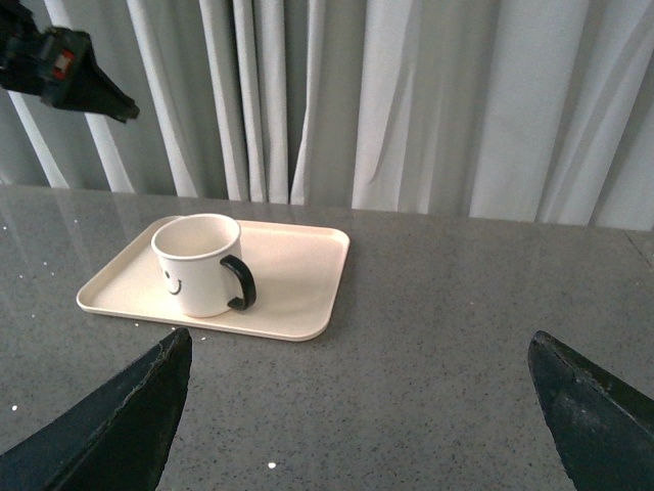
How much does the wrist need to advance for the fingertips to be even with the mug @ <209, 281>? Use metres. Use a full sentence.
Counting only the direction the gripper points, the mug @ <209, 281> is ahead of the jaw tips by 0.281 m.

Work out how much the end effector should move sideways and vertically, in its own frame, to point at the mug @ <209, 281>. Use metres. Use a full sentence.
In the tool frame, pointing the fingers straight at the mug @ <209, 281> calls for a shift of 0.134 m to the left and 0.176 m down.

